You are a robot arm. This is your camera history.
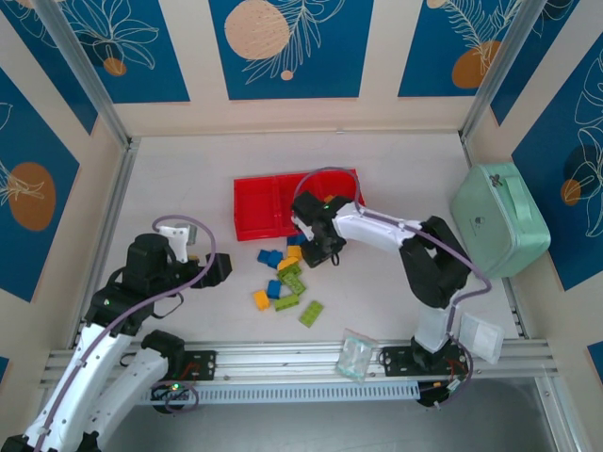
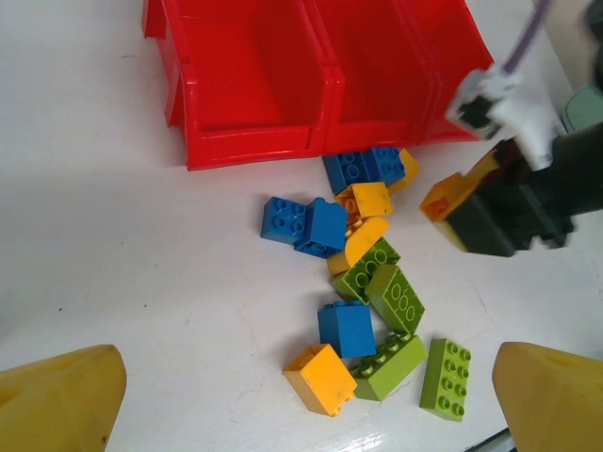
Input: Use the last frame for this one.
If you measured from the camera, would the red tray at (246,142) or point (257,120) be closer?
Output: the red tray at (246,142)
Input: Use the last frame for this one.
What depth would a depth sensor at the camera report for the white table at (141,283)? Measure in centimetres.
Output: 26.0 centimetres
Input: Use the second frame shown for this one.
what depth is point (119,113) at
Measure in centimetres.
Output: 29.2 centimetres
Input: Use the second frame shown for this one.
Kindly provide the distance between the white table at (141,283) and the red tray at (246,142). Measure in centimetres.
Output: 12.9 centimetres
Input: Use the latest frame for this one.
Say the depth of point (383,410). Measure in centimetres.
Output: 31.0 centimetres
